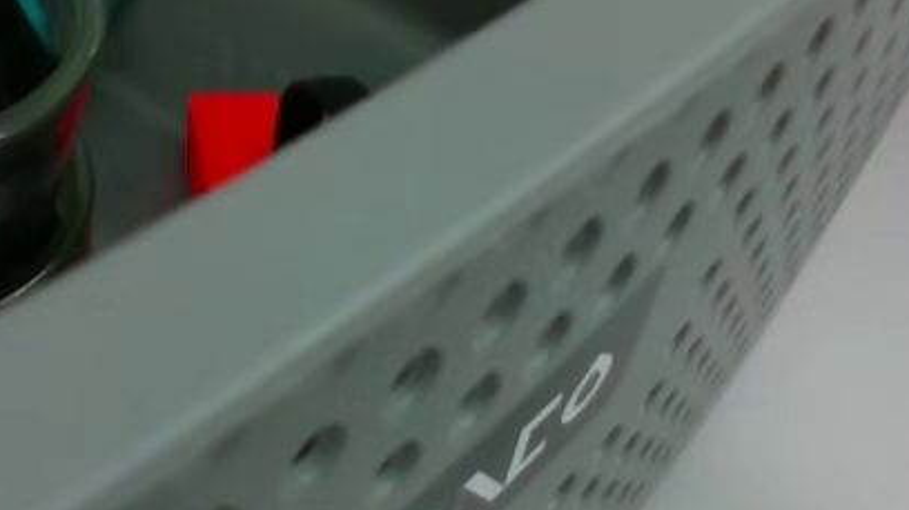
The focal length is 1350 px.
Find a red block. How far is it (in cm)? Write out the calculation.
Location: (232, 123)
Edge pixels: (188, 143), (275, 143)
Span in the image = 275 - 188 = 87 px
True span: about 1.8 cm
Depth = focal length * true span / span in the image = 1350 * 1.8 / 87 = 27.9 cm
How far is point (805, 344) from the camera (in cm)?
28.8
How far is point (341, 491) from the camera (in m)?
0.10
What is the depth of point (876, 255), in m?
0.31
